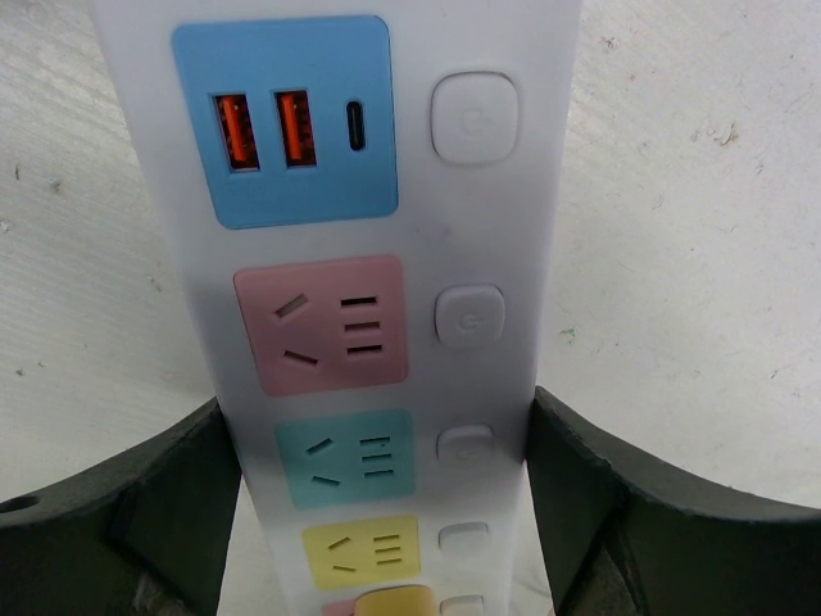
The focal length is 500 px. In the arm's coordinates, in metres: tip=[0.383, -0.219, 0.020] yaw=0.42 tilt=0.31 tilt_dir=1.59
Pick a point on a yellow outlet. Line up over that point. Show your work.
Yellow outlet: pixel (363, 552)
Going straight down, the gripper lands at: (391, 394)
Offset right in the image: about -0.011 m
Offset up in the image: about -0.042 m
Image right, in the arm's axes = (cos(yaw), sin(yaw)) = (cos(0.42), sin(0.42)) = (0.913, 0.408)
Image up, in the arm's axes = (-sin(yaw), cos(yaw)) = (-0.408, 0.913)
Move = offset right * image right + offset up * image up = -0.011 * (0.913, 0.408) + (-0.042) * (-0.408, 0.913) = (0.007, -0.043) m
Target = tip + move = (0.383, -0.219) + (0.007, -0.043) = (0.390, -0.262) m
Distance to move = sqrt(0.007^2 + (-0.043)^2) = 0.044 m
Lined up to begin with (within 0.02 m)? 0.044 >= 0.02, so no
